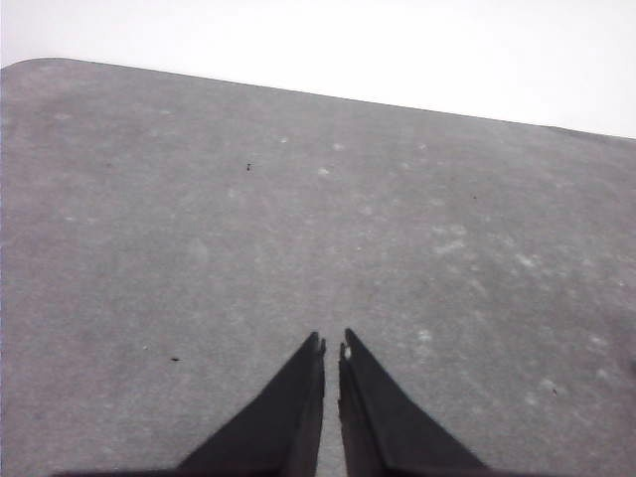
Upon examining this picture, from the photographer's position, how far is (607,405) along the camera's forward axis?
0.885 ft

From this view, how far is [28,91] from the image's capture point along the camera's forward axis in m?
0.535

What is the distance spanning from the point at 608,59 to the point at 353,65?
38.3cm

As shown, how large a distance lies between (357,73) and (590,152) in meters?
0.364

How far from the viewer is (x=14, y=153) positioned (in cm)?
40.9

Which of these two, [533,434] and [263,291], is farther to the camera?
[263,291]

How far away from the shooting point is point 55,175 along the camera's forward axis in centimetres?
38.9

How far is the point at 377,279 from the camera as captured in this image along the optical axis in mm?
338

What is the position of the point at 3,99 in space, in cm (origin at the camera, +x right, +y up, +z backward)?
(-36.7, 15.5, -50.6)

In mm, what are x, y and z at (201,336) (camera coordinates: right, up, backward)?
(-76, -58, -266)

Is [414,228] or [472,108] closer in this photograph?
[414,228]

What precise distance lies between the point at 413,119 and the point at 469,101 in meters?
0.110

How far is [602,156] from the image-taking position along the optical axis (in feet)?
2.152

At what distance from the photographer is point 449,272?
0.360 metres

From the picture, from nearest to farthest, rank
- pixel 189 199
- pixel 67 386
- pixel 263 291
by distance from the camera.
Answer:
1. pixel 67 386
2. pixel 263 291
3. pixel 189 199

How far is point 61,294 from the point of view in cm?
27.6

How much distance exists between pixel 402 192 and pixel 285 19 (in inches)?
13.60

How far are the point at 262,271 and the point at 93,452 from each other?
153mm

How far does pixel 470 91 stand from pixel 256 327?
1.889 feet

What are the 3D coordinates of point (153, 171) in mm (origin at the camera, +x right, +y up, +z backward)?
(-165, 62, -422)

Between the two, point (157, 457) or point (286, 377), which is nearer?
point (286, 377)

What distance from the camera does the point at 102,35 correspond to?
0.649 metres

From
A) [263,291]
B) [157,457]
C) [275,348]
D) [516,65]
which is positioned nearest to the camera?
[157,457]
